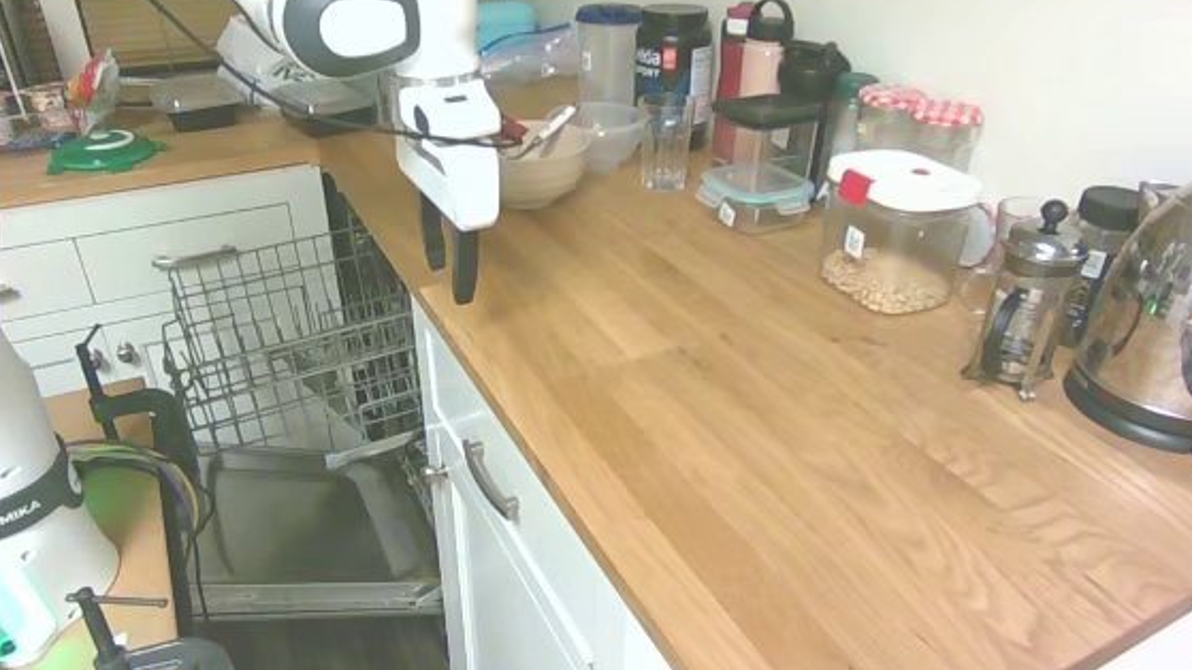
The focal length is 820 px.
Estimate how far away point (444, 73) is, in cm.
72.2
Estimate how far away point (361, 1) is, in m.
0.648
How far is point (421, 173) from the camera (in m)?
0.811
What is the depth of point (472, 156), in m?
0.714
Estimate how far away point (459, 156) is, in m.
0.710
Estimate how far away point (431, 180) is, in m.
0.783
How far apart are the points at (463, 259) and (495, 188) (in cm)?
9.5
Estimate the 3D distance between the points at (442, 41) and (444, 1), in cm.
3.4
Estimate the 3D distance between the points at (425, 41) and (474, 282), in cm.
23.5
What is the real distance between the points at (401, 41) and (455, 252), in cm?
20.3
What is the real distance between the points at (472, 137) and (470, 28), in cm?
10.0
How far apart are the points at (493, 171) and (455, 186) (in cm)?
3.7
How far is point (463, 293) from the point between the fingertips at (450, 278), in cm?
4.8
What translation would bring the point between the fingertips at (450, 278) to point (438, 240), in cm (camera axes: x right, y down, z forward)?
-1.7, -4.2, 1.9
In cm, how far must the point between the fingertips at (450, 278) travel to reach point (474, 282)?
5.2
